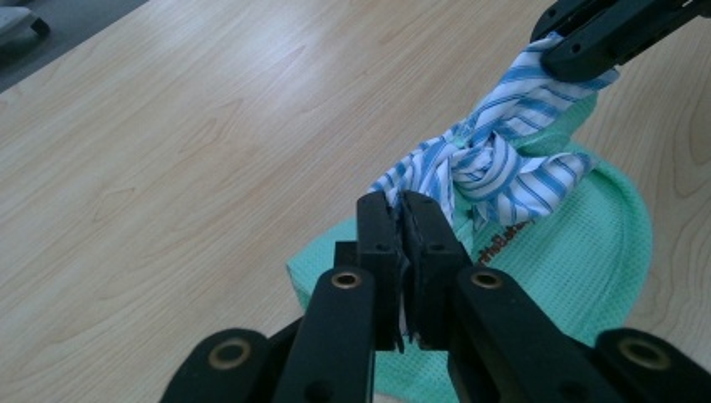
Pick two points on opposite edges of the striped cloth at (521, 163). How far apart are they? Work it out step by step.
True size ≈ 4.8 cm
Edge pixels: (474, 111), (557, 204)
Apparent size = sqrt((557 - 474)^2 + (204 - 111)^2) = 125 px
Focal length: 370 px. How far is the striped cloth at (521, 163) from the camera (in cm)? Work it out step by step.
Distance from the camera = focal length * true size / apparent size = 370 * 4.8 / 125 = 14.2 cm
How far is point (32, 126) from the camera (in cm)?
28.5
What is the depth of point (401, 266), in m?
0.091
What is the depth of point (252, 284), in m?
0.203
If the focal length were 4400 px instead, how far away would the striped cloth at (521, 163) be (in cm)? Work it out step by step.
Distance from the camera = focal length * true size / apparent size = 4400 * 4.8 / 125 = 169.0 cm
